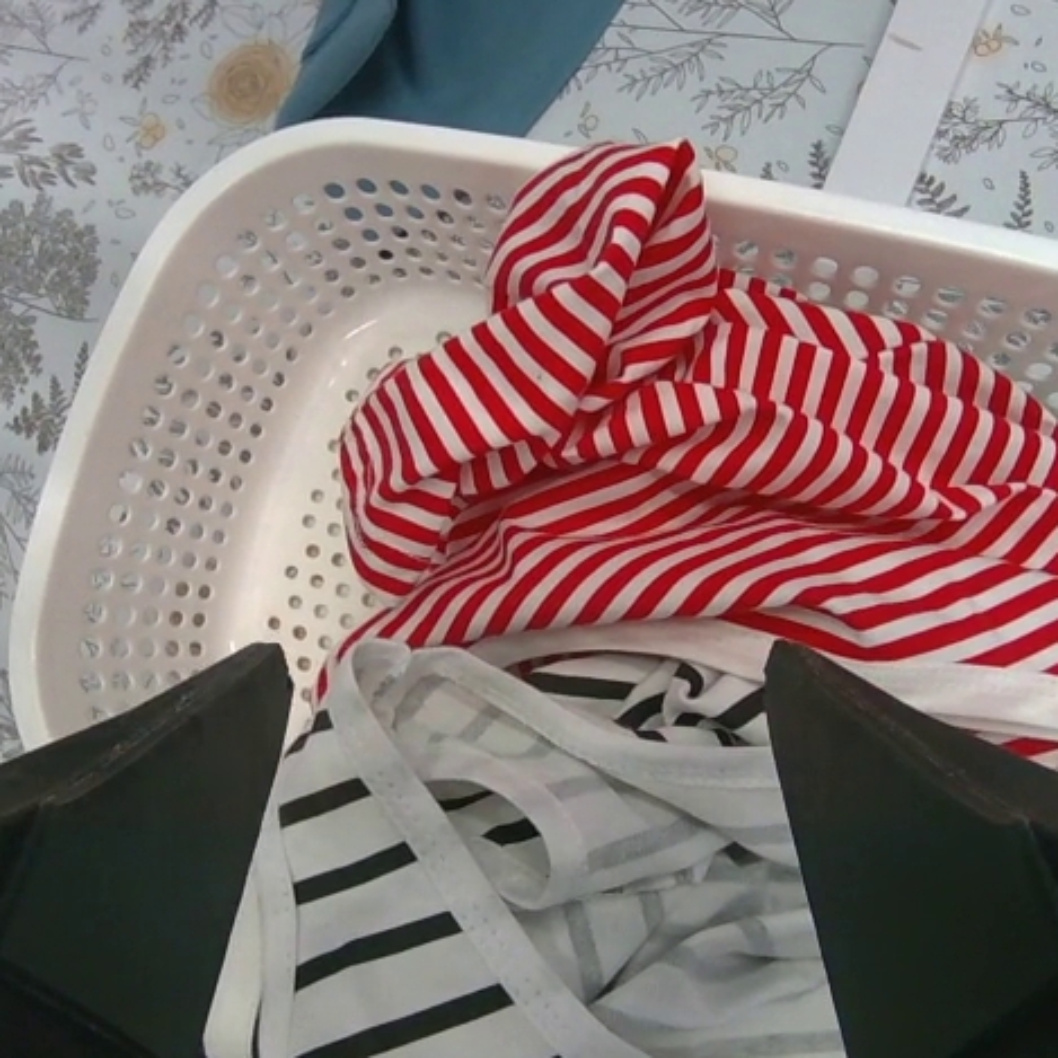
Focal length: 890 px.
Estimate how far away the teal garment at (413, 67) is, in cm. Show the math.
Real span: about 11.3 cm
Endpoints: (301, 67), (576, 67)
Span in pixels = 576 - 301 = 275 px
Distance from the camera = focal length * real span / span in pixels = 890 * 11.3 / 275 = 36.6 cm
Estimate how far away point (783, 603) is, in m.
0.21
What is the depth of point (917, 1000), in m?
0.09
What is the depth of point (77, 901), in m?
0.08
